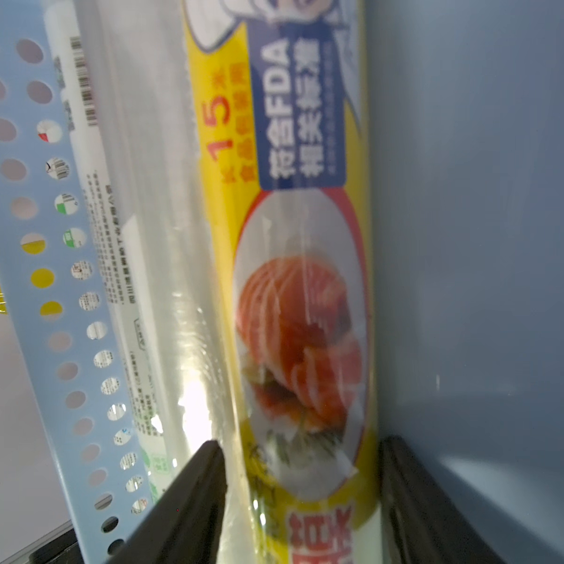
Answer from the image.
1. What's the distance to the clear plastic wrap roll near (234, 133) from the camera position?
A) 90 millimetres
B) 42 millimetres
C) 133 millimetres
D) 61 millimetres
D)
